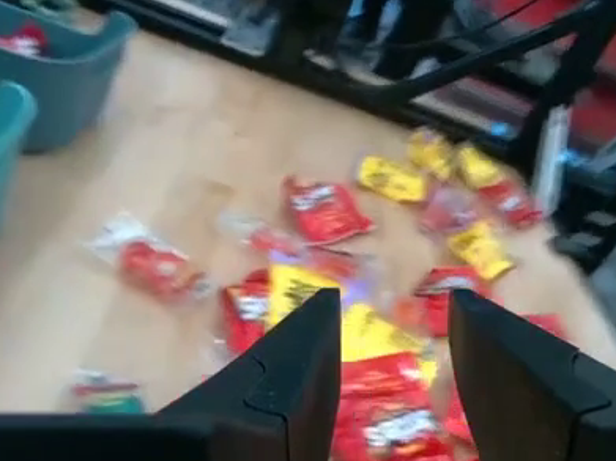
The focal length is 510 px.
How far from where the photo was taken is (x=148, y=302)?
307mm

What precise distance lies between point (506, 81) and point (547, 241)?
61.3 centimetres

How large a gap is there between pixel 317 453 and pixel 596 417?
0.135 feet

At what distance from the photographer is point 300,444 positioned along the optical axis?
65 millimetres

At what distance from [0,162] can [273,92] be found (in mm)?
410

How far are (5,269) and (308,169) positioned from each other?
28.2 centimetres

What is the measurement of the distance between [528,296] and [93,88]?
1.323 ft

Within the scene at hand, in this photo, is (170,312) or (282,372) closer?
(282,372)

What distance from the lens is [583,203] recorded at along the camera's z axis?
0.757m

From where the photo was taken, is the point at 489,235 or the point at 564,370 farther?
the point at 489,235

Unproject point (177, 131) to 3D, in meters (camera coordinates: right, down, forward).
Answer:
(-0.118, -0.090, 0.475)

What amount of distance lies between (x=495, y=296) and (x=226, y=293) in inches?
9.82

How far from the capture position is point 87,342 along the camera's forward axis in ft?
0.898

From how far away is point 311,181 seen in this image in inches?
19.25

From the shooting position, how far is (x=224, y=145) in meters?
0.487

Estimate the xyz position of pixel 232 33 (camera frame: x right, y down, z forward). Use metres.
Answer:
(-0.098, -0.258, 0.677)

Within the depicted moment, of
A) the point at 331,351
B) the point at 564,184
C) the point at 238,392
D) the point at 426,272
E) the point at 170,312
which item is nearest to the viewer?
the point at 238,392

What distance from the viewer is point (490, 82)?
1.058 metres

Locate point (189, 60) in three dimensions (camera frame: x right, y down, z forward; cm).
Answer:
(-13.9, -20.2, 61.6)

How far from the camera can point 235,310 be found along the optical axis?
0.998ft

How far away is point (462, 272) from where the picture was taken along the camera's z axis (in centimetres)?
42.8

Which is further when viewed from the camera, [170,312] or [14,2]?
[14,2]

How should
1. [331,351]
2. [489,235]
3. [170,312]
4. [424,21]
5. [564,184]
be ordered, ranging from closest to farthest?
[331,351] < [170,312] < [489,235] < [564,184] < [424,21]
